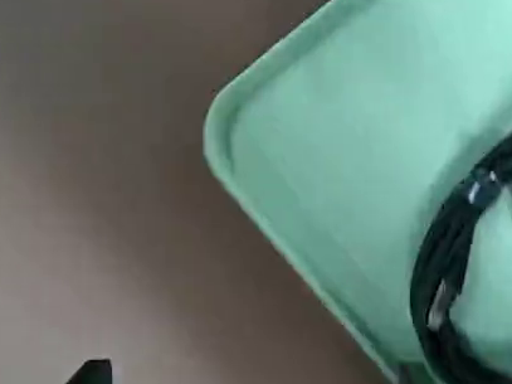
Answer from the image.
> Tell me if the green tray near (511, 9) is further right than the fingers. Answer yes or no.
yes
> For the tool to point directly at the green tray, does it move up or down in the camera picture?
Shift up, then it points at the green tray.
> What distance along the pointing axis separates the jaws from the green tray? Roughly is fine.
Looks like 141mm.
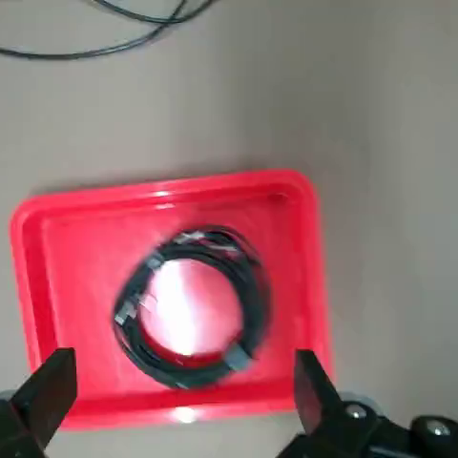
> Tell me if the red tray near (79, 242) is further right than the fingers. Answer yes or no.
no
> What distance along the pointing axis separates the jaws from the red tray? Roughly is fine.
Looks like 269mm.
